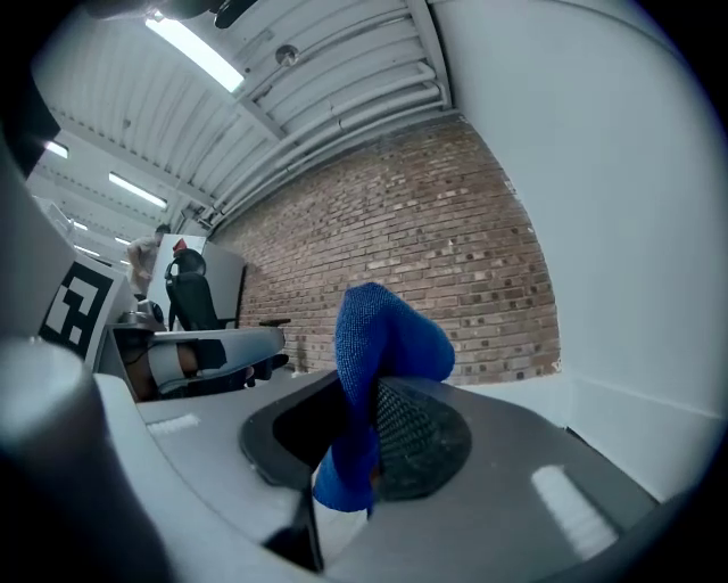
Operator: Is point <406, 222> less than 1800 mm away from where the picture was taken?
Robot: Yes.
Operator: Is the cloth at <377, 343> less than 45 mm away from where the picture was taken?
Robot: No.
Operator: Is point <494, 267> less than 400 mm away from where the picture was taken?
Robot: No.
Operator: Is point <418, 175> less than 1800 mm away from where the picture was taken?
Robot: Yes.
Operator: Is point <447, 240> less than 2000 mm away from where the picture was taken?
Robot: Yes.
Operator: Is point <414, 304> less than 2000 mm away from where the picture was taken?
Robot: Yes.
